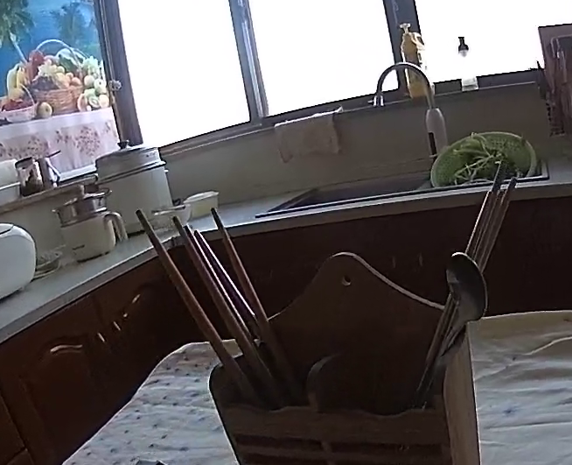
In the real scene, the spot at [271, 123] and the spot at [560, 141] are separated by 1.1m, point to point.
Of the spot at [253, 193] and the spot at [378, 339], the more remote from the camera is the spot at [253, 193].
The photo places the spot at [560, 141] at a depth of 1.5m.
